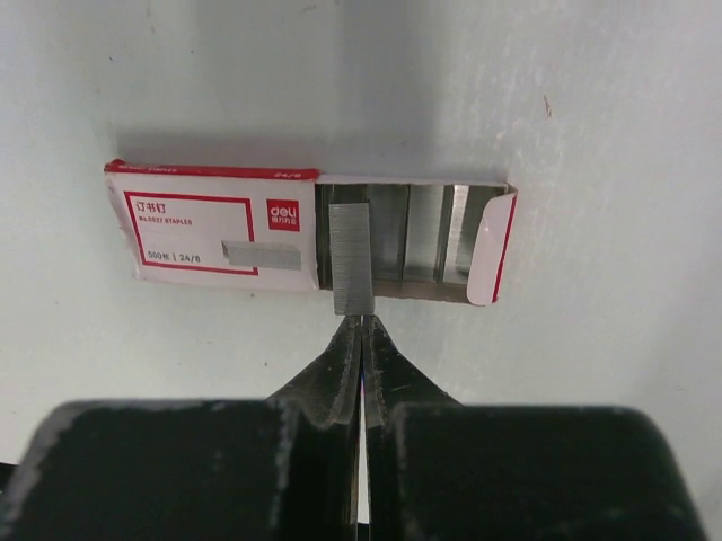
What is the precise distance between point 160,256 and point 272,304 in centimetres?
4.1

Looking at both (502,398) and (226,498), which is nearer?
(226,498)

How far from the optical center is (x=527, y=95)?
0.117 metres

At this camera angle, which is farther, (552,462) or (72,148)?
(72,148)

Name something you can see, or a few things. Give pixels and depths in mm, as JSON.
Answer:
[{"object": "grey staple strip", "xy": [351, 257], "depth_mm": 136}, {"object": "red-and-white staple box", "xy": [227, 241], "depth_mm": 140}]

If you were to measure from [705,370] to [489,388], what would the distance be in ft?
0.244

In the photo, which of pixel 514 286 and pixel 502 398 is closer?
pixel 514 286

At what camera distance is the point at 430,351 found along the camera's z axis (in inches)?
6.45

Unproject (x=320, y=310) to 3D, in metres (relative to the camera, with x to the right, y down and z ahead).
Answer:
(-0.016, 0.014, 0.161)

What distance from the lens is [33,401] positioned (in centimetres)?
20.8

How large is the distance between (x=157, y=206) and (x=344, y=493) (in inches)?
4.42

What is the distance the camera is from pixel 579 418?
33 mm

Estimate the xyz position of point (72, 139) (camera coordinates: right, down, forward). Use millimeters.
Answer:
(-94, -43, 140)

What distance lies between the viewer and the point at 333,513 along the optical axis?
6.5cm

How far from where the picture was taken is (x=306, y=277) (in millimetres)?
143

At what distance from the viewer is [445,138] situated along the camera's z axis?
0.125 metres

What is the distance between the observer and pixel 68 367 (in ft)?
0.635

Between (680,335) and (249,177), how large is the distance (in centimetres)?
15.0
